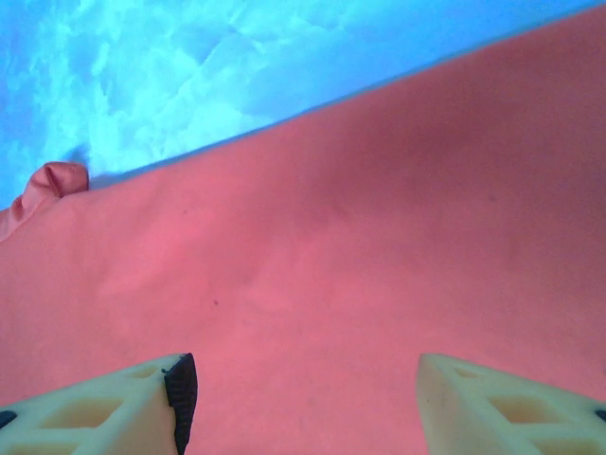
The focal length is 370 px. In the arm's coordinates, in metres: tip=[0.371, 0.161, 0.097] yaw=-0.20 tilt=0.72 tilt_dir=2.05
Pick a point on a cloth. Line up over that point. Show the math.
Cloth: pixel (331, 276)
Going straight down, the gripper lands at: (396, 323)
Offset right in the image ≈ -0.032 m
Offset up in the image ≈ 0.021 m
Image right, in the arm's axes = (cos(yaw), sin(yaw)) = (cos(-0.20), sin(-0.20)) = (0.980, -0.199)
Image up, in the arm's axes = (-sin(yaw), cos(yaw)) = (0.199, 0.980)
Move = offset right · image right + offset up · image up = -0.032 · (0.980, -0.199) + 0.021 · (0.199, 0.980) = (-0.027, 0.027) m
Goal = tip + move = (0.371, 0.161) + (-0.027, 0.027) = (0.344, 0.188) m
Length of the move = √((-0.027)² + 0.027²) = 0.038 m
Lined up before the move (within 0.02 m)? 0.038 ≥ 0.02, so no
